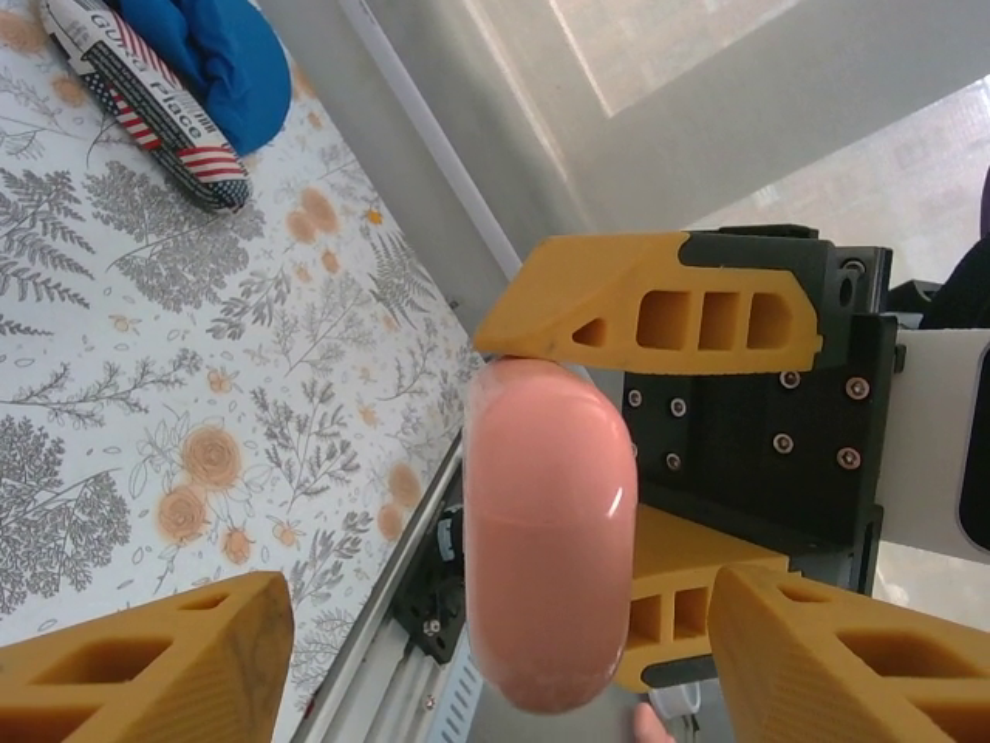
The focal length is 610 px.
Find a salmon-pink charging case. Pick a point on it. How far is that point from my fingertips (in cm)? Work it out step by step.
Where the fingertips would meet: at (500, 598), depth ≈ 9.3 cm
Salmon-pink charging case: at (548, 448), depth ≈ 6.8 cm
Ahead = object depth - fingertip depth = 6.8 - 9.3 = -2.5 cm
Right of the fingertips ≈ 0.5 cm
Down from the fingertips ≈ -2.6 cm
Distance = √(ahead² + right² + down²) = √((-2.5)² + 0.5² + (-2.6)²) = 3.6 cm
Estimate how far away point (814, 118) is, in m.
0.662
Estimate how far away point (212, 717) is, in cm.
7.1
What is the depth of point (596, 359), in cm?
10.2
